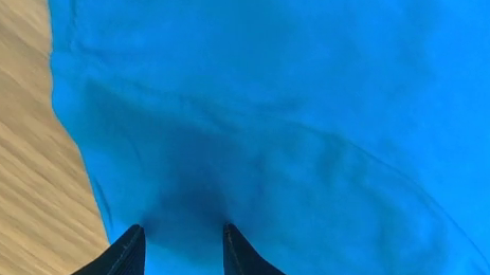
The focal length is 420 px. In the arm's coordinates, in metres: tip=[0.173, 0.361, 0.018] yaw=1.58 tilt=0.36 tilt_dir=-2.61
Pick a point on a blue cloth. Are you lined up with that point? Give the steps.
Blue cloth: at (316, 86)
Spot straight below the gripper: (185, 222)
Offset right in the image ≈ 0.040 m
Offset up in the image ≈ 0.056 m
Image right, in the arm's axes = (cos(yaw), sin(yaw)) = (cos(1.58), sin(1.58)) = (-0.009, 1.000)
Image up, in the arm's axes = (-sin(yaw), cos(yaw)) = (-1.000, -0.009)
Move = offset right · image right + offset up · image up = 0.040 · (-0.009, 1.000) + 0.056 · (-1.000, -0.009) = (-0.056, 0.039) m
Target = tip + move = (0.173, 0.361) + (-0.056, 0.039) = (0.117, 0.400) m
Distance to move = √((-0.056)² + 0.039²) = 0.068 m
Lined up (within 0.02 m)? 0.068 ≥ 0.02, so no
